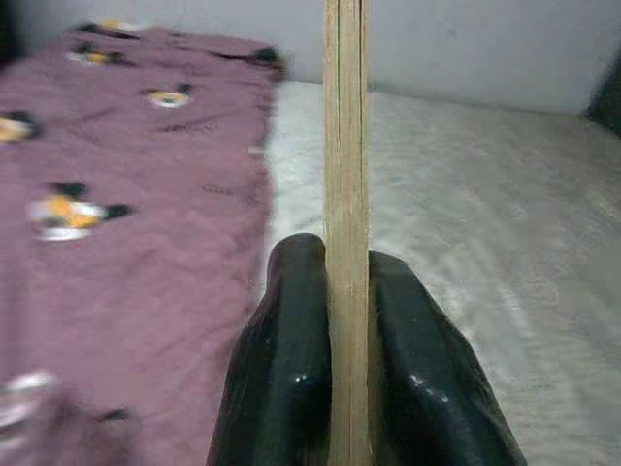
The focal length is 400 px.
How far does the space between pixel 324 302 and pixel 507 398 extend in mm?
479

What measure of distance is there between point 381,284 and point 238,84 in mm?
1034

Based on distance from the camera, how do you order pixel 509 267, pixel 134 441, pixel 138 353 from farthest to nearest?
pixel 509 267 → pixel 138 353 → pixel 134 441

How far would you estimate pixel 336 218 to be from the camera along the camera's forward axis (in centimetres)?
7.8

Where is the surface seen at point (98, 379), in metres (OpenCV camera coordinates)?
(-0.210, 0.144, 0.378)

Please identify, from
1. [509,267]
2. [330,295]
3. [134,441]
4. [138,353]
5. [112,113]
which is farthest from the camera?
[112,113]

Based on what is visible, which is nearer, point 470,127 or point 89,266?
point 89,266

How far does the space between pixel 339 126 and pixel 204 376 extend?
0.367m

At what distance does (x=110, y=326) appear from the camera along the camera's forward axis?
42.6cm

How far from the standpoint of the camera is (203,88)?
964 millimetres

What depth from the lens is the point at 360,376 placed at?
0.071 m

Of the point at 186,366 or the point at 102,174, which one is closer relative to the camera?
the point at 186,366

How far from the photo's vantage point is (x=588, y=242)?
74.9cm

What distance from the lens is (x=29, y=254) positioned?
48.8 centimetres

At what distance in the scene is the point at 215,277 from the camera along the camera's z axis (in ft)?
1.637

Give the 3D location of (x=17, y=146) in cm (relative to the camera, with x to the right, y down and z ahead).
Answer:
(-52.1, -15.0, 68.5)

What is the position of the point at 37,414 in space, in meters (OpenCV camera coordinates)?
(-0.197, 0.130, 0.277)

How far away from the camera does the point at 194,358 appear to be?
0.402 m

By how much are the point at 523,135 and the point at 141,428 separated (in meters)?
1.206

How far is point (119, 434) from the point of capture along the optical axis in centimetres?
32.5

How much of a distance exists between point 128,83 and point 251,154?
426 mm

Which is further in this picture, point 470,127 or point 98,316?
point 470,127

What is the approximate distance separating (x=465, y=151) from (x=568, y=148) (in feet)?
1.223
